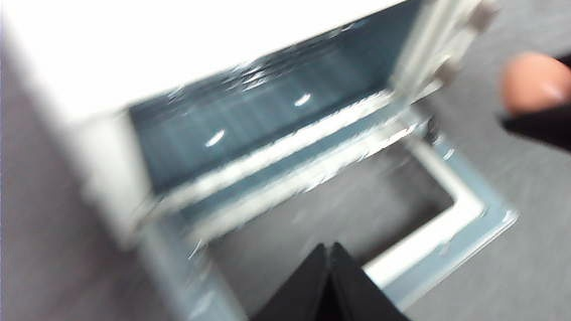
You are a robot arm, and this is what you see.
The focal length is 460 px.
Horizontal and vertical move so the jaws point at the egg? Reply in plain English.
=> It needs 10.7 centimetres right and 1.8 centimetres up.
Given the gripper's current pointing direction, how far ahead of the fingertips is the egg? Reply in plain English.
=> 13.1 centimetres or so.
